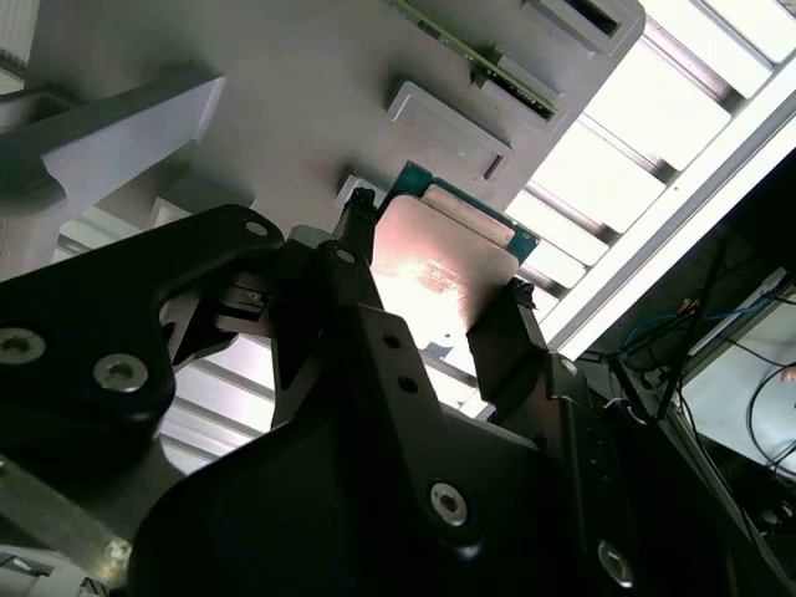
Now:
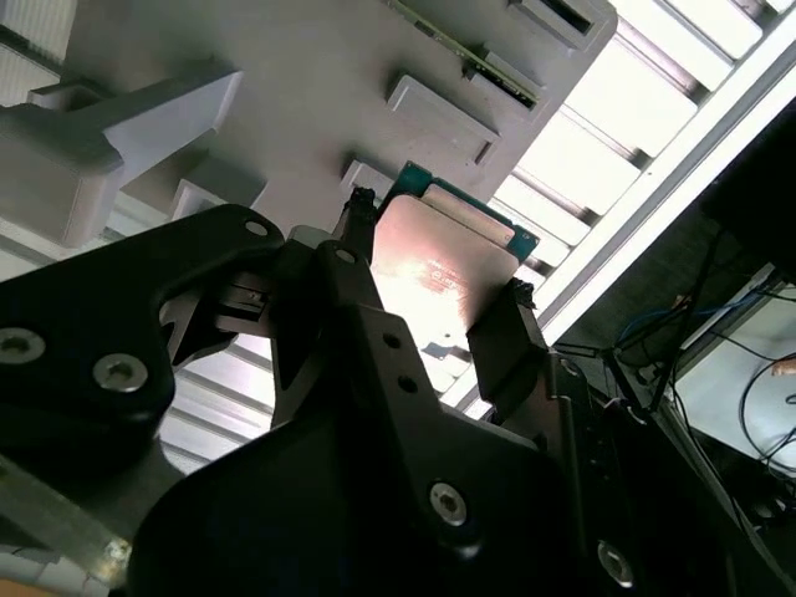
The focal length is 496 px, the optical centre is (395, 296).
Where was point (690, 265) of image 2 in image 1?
[698, 268]
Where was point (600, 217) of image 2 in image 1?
[619, 235]
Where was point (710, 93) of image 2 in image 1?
[746, 101]
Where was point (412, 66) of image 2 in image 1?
[415, 71]
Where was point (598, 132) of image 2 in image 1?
[620, 143]
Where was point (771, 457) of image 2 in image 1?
[779, 463]
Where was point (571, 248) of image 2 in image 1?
[588, 268]
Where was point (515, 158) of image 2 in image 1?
[528, 172]
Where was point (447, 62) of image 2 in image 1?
[454, 67]
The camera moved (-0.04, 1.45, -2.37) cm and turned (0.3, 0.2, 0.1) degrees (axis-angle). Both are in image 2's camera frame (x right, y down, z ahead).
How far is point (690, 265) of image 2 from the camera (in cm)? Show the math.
In image 1: (698, 268)
Lens distortion: small
Without the rotation = (698, 268) rotated by (-0.3, -0.2, -0.1) degrees = (695, 270)
Parallax in x = 695 - 690 = 5 px, too small to triangulate
Depth ≈ 124.3 cm
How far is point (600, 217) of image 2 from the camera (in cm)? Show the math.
In image 1: (619, 235)
Lens distortion: small
Without the rotation = (619, 235) rotated by (-0.3, -0.2, -0.1) degrees = (617, 237)
Parallax in y = 237 - 217 = 20 px
Pixels from centre = 237 - 296 = -59 px
Depth = (focal length * move down - pixels from centre * move ahead) / parallax = (496 * 1.45 - (-59) * (-2.37)) / 20 = (719.2 - 139.83) / 20 = 579.37 / 20 = 29.0 cm
